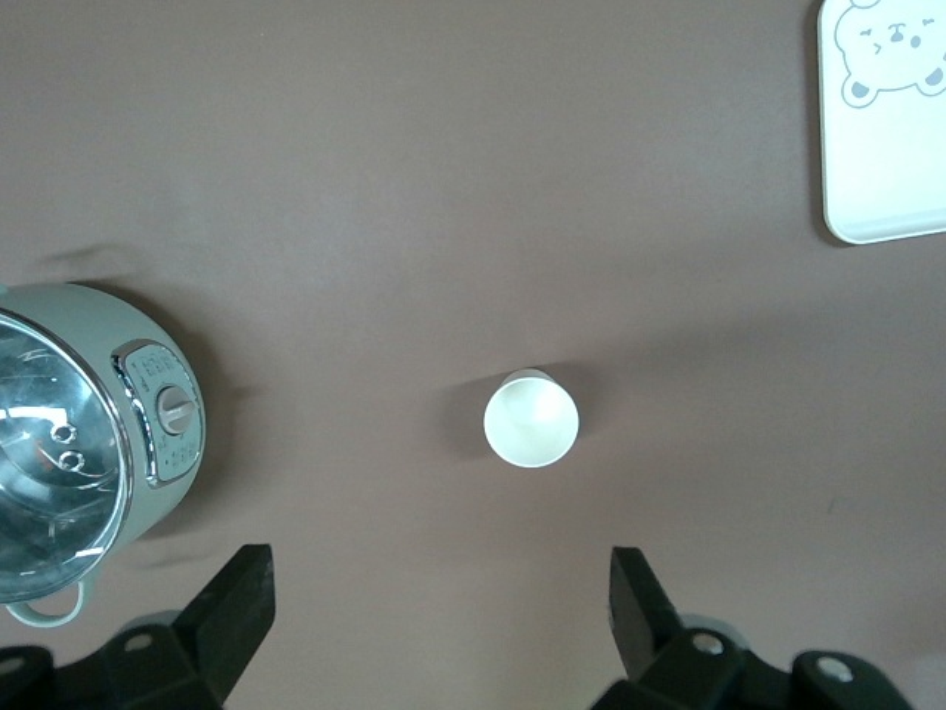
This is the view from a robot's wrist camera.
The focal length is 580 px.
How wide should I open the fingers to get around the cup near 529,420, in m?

About 0.080 m.

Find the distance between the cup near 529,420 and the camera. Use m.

0.507 m.

